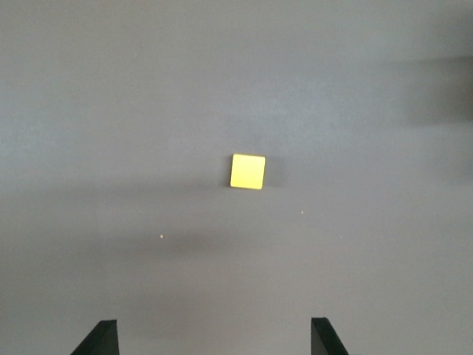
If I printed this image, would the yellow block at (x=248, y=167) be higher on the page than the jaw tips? Yes.
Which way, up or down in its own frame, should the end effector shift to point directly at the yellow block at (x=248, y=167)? Up.
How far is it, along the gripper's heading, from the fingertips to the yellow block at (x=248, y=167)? 35.2 centimetres.
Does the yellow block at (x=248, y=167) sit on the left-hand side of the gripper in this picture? No.
